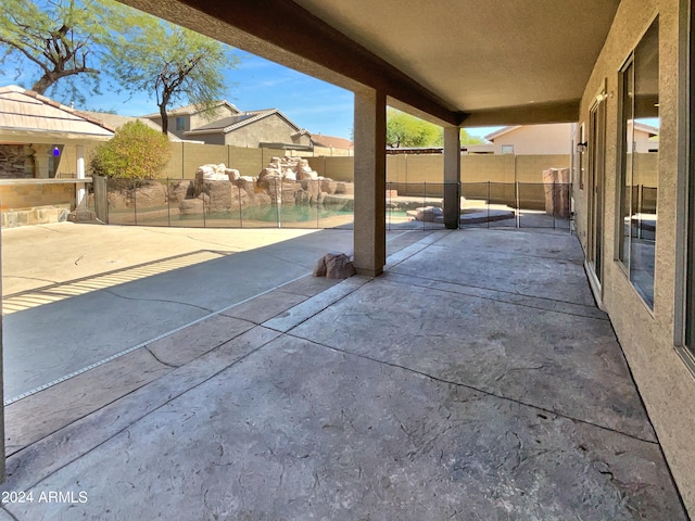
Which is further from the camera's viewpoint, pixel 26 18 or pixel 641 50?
pixel 26 18

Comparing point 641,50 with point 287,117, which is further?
point 287,117

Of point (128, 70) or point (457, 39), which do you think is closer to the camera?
point (457, 39)

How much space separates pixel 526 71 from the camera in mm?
6105

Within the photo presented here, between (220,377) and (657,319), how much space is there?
2659mm

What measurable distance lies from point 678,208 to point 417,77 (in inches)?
206

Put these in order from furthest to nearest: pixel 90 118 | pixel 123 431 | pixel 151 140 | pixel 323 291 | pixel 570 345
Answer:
pixel 151 140, pixel 90 118, pixel 323 291, pixel 570 345, pixel 123 431

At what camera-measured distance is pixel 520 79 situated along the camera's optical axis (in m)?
6.62

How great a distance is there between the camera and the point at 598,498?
183cm

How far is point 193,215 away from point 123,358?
1198 cm

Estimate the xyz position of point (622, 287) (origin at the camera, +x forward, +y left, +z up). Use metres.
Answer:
(3.30, -2.12, -0.20)

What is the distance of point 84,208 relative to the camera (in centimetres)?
1272

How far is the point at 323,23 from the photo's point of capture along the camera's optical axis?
13.7ft

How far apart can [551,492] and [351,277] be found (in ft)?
13.4

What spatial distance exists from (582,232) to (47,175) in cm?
1367

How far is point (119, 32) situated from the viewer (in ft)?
63.9

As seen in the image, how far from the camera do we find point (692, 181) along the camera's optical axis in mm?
1840

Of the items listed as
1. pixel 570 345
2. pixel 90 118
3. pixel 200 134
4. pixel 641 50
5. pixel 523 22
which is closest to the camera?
pixel 641 50

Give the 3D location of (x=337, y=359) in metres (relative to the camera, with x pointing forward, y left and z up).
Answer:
(3.25, 0.08, -0.75)

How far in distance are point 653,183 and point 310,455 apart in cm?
246

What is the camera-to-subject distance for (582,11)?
3934mm

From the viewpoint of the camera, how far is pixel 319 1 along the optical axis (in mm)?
3680

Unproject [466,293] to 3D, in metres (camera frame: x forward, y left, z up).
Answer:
(4.96, -1.37, -0.38)
